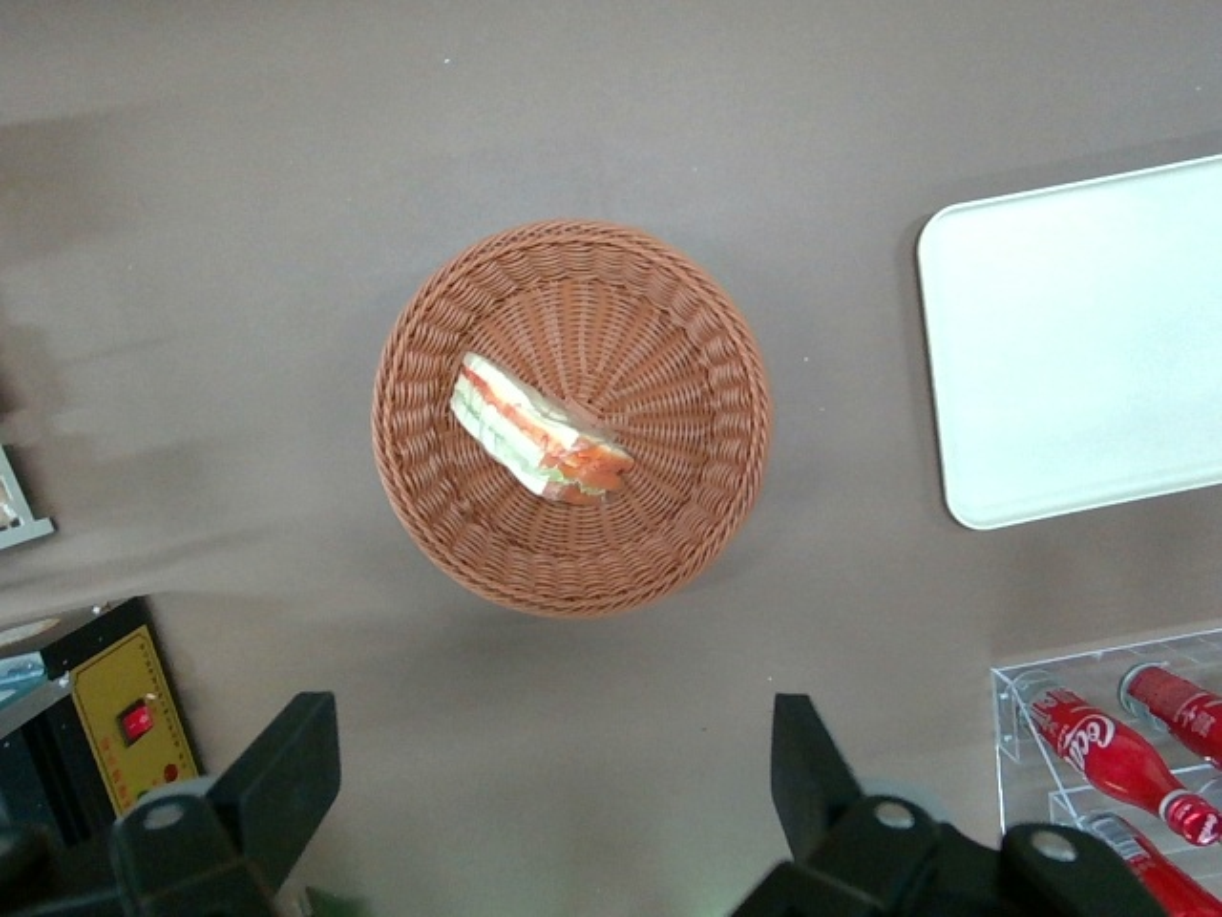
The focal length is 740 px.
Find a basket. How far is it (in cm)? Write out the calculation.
Location: (430, 503)
Edge pixels: (430, 278), (710, 559)
Apparent size = √((710 − 430)² + (559 − 278)²) = 397 px
Physical size ≈ 29.3 cm
Distance = focal length × physical size / apparent size = 740 × 29.3 / 397 = 54.6 cm
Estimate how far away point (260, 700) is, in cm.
63.1
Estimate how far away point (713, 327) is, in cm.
55.3
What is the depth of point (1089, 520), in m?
0.631
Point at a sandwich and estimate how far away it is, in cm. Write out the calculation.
Location: (537, 428)
Edge pixels: (509, 470), (554, 404)
Apparent size = √((554 − 509)² + (470 − 404)²) = 80 px
Physical size ≈ 5.5 cm
Distance = focal length × physical size / apparent size = 740 × 5.5 / 80 = 50.9 cm
